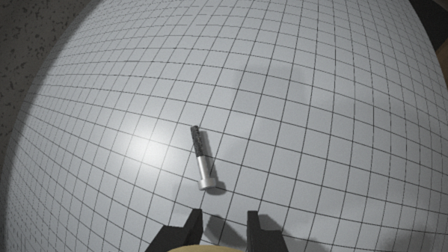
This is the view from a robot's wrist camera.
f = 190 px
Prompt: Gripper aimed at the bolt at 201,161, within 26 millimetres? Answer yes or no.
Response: No.

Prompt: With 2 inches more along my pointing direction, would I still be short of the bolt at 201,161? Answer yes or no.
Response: No.

